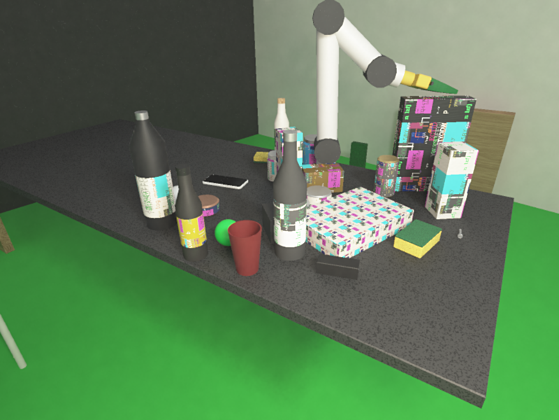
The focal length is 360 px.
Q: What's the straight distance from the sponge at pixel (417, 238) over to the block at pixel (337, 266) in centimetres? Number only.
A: 22.8
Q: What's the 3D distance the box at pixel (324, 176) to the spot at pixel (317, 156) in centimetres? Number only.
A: 10.1
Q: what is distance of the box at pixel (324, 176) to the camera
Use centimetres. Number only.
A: 113.9
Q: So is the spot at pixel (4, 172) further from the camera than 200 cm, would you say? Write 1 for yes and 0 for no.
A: 0
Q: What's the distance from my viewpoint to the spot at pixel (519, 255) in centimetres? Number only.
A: 236.5
